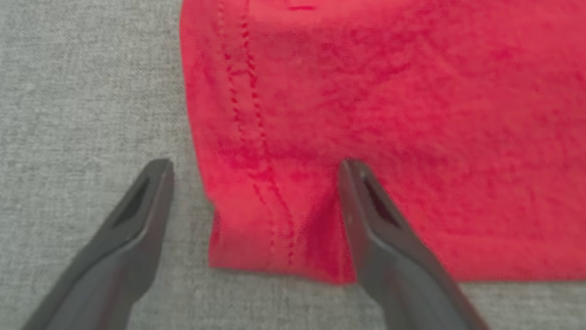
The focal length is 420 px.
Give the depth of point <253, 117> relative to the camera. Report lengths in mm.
Roughly 101 millimetres from the viewpoint.

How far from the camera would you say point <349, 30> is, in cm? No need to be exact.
Somewhere near 10 centimetres.

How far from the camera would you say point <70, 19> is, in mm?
Around 126 millimetres.

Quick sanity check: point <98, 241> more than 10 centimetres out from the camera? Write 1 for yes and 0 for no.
0

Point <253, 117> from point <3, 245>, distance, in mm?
Roughly 74 millimetres in a straight line.

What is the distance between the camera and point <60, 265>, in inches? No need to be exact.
About 4 inches.

